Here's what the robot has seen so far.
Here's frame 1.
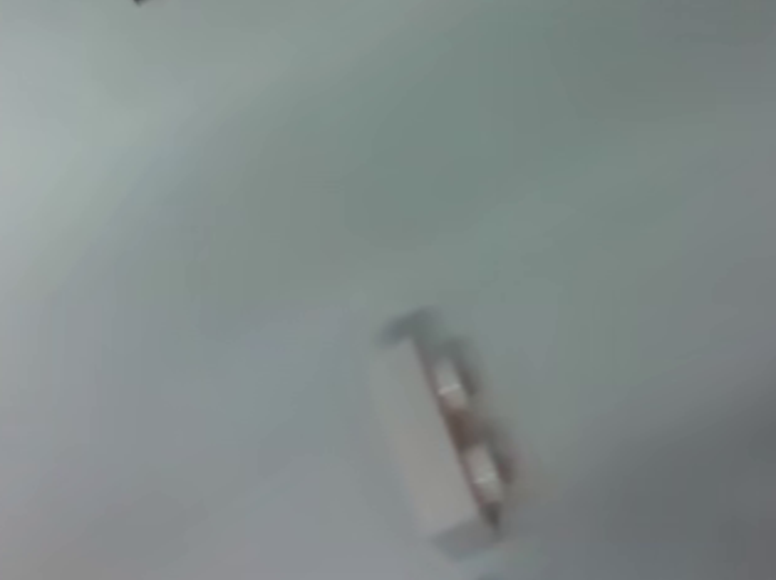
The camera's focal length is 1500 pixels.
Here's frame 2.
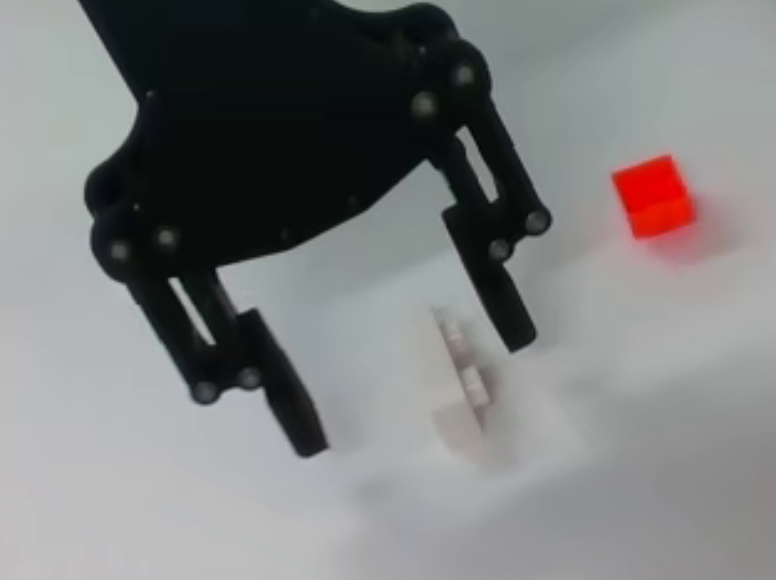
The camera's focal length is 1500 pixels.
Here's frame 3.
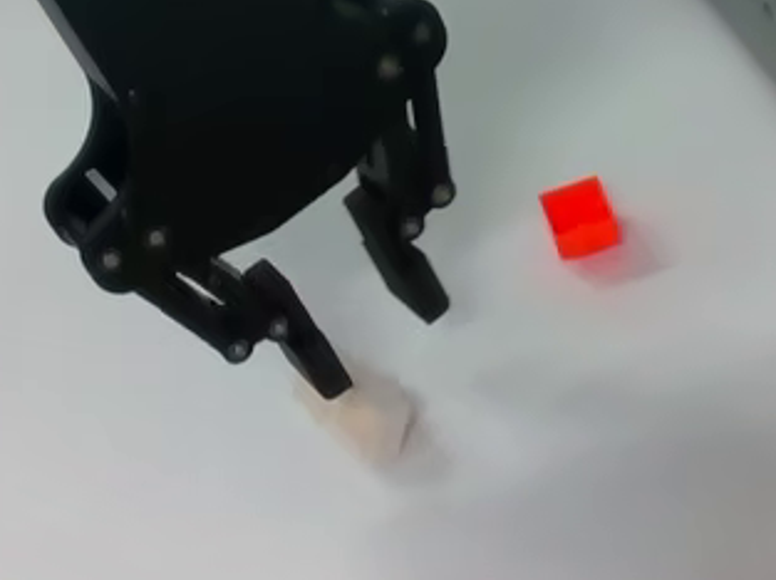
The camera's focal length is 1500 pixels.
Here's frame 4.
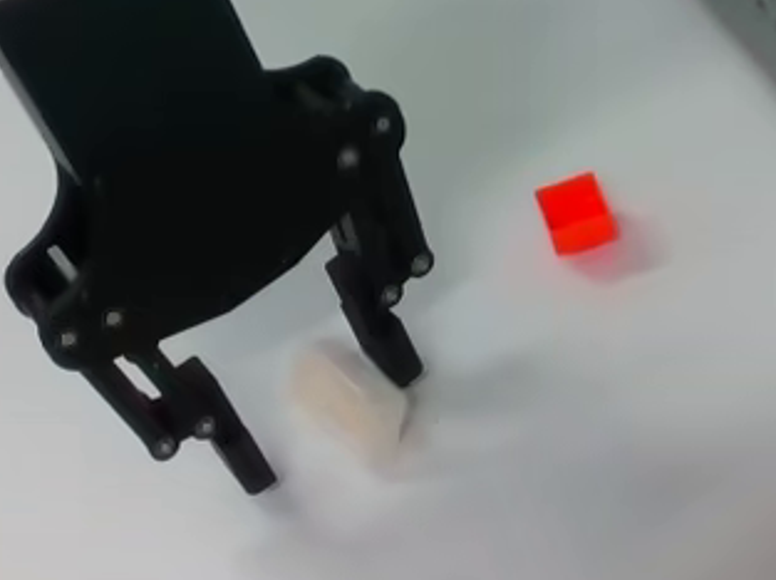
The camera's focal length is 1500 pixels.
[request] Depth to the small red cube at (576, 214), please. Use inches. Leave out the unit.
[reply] 14.6
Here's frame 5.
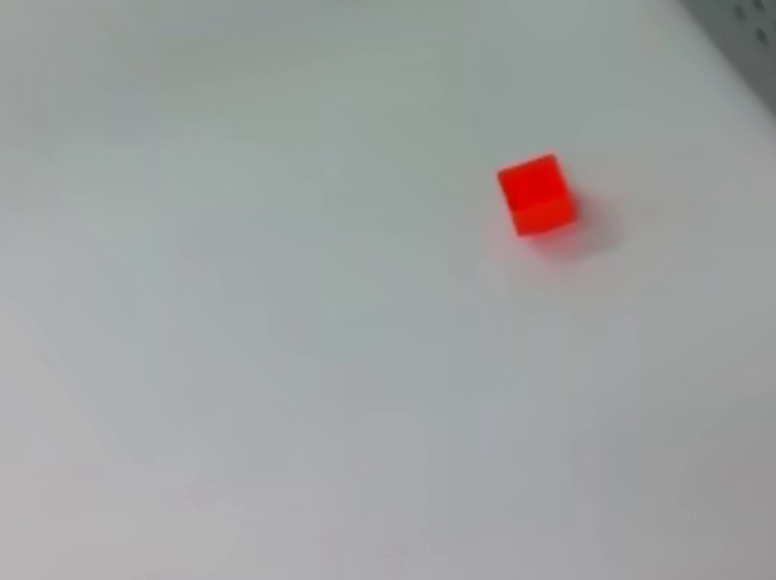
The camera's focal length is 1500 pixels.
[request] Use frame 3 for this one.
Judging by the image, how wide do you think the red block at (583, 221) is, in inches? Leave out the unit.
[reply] 0.6
